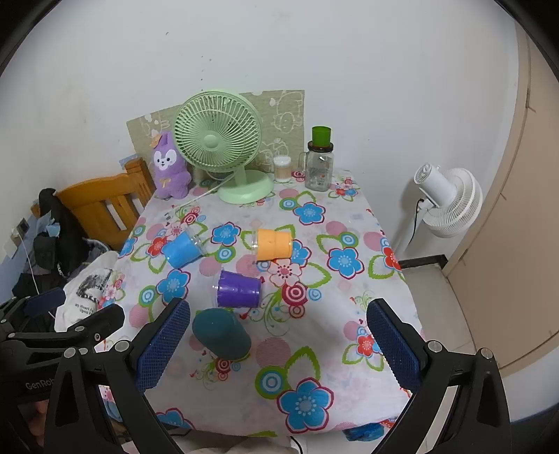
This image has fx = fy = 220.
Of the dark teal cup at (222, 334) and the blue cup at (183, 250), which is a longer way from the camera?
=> the blue cup
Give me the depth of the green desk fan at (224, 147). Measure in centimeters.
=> 43.9 centimeters
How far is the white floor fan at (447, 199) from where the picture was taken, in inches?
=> 22.7 inches
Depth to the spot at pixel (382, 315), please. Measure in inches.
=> 3.7 inches
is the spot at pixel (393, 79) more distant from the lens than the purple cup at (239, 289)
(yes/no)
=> yes
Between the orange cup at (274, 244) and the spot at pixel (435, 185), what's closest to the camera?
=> the orange cup at (274, 244)
